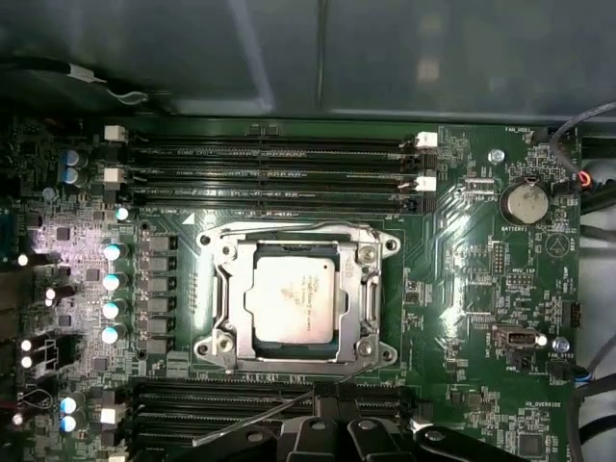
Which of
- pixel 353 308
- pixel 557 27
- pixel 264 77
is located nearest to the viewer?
pixel 557 27

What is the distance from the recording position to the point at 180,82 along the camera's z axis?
0.16m

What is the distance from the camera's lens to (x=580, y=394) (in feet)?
0.57

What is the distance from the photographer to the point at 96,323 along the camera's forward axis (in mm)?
196

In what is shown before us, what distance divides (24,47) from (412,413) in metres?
0.22

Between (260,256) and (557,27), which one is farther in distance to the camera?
(260,256)

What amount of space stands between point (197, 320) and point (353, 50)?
14.4cm

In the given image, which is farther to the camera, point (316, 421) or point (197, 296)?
point (197, 296)

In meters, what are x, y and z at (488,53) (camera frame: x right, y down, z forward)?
(0.061, -0.061, 0.126)

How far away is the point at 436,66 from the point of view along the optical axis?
137 millimetres

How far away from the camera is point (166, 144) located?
7.59 inches

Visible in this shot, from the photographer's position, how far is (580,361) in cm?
20.5

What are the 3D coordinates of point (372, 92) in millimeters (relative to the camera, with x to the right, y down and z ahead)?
(28, -62, 163)

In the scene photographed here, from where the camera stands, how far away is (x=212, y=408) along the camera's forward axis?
192 millimetres

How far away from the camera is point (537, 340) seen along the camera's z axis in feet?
0.59

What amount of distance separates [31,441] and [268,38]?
0.23 metres

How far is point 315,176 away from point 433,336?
101mm

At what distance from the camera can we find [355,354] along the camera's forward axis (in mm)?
188

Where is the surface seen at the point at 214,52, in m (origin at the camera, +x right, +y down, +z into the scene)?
(-0.033, -0.065, 0.134)

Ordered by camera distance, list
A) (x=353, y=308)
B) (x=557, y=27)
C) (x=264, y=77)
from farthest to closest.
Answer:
(x=353, y=308)
(x=264, y=77)
(x=557, y=27)

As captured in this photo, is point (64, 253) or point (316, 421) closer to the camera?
point (316, 421)

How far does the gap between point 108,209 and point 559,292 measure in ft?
0.77

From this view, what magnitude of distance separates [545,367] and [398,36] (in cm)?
17.6
